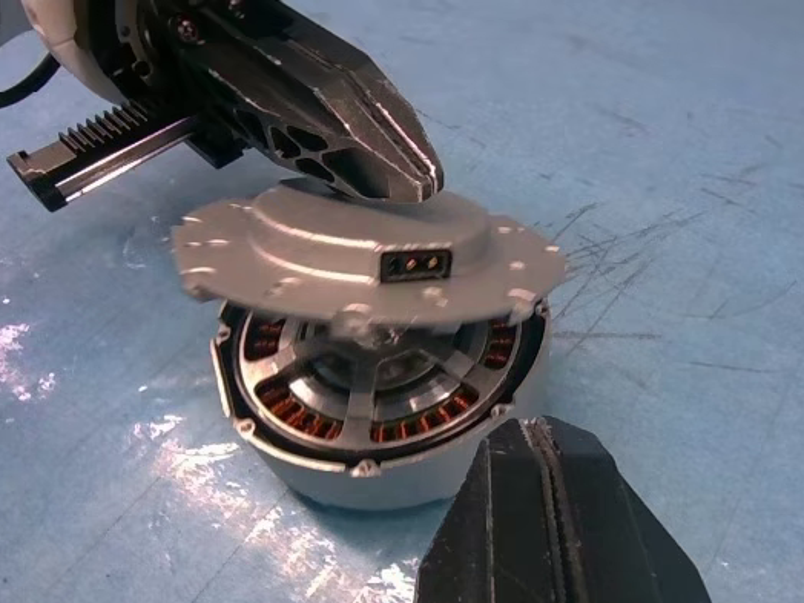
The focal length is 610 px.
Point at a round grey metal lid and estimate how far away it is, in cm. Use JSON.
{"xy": [367, 253], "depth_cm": 12.6}
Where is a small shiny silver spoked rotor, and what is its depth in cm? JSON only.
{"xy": [376, 402], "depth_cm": 15.5}
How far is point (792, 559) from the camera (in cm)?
15.8
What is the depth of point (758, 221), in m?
0.229
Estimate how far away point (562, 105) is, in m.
0.282
